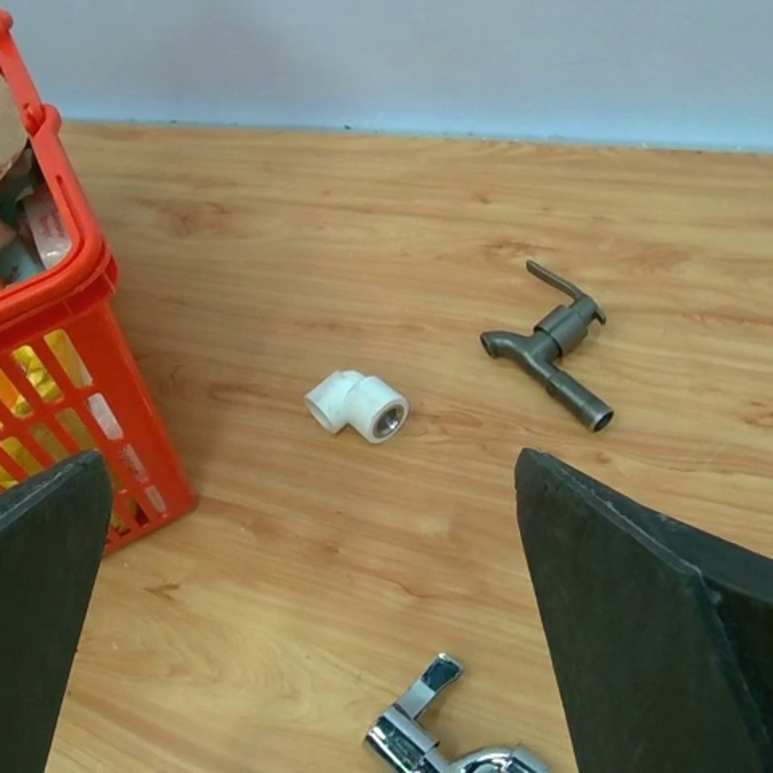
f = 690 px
Is the gripper to the right or left of the silver faucet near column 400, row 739 in the image?
(a) left
(b) right

(a)

Which side of the frame must the white fitting be shifted toward so it is in line with the gripper?
(a) right
(b) left

(b)

Which direction in the image, down or up, should the white fitting be moved toward the silver faucet?
(a) up
(b) down

(b)

